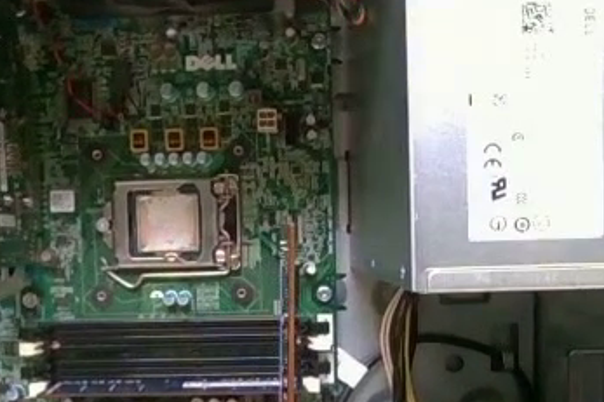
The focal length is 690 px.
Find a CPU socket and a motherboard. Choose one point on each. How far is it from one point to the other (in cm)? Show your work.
CPU socket: pixel (171, 225), depth ~ 36.0 cm
Motherboard: pixel (101, 181), depth ~ 36.6 cm
Gap across the image ~ 4.4 cm
Depth gap = 36.6 - 36.0 = 0.6 cm
Total distance = sqrt(gap across the image**2 + depth gap**2) = sqrt(4.4**2 + 0.6**2) = 4.4 cm
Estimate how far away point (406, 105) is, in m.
0.220
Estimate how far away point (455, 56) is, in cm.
21.6
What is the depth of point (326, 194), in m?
0.361
